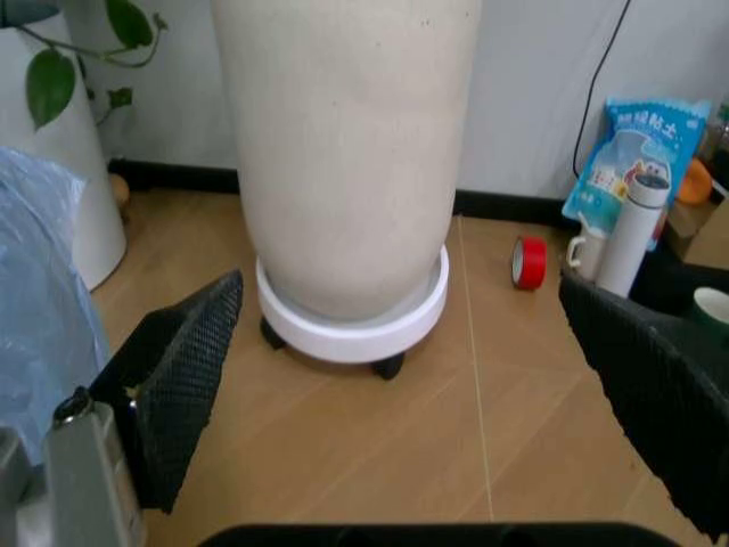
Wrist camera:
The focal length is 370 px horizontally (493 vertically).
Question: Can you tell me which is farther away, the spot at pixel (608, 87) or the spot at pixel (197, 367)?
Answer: The spot at pixel (608, 87)

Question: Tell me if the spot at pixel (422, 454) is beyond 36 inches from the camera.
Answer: No

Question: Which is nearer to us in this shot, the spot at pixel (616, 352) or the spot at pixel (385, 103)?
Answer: The spot at pixel (616, 352)

